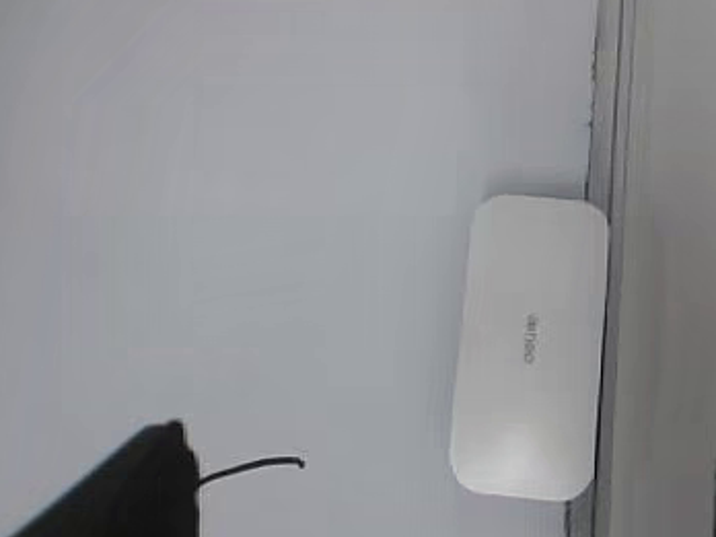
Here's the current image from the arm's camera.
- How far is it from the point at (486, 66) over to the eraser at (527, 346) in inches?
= 5.8
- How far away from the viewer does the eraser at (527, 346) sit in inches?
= 17.7
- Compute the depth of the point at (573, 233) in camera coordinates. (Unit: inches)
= 18.3
